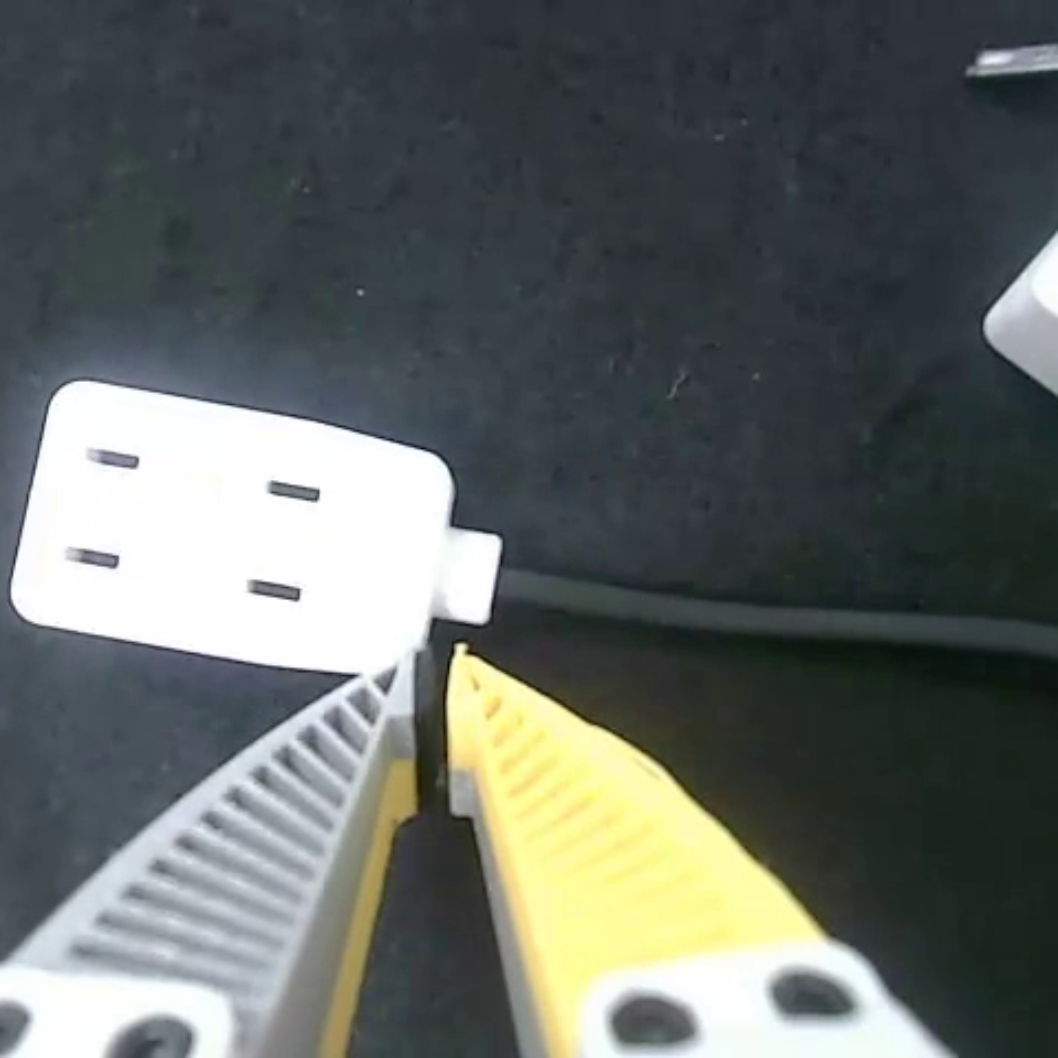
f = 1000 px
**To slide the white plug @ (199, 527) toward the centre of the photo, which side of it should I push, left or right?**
left

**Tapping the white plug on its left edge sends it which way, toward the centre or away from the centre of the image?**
toward the centre

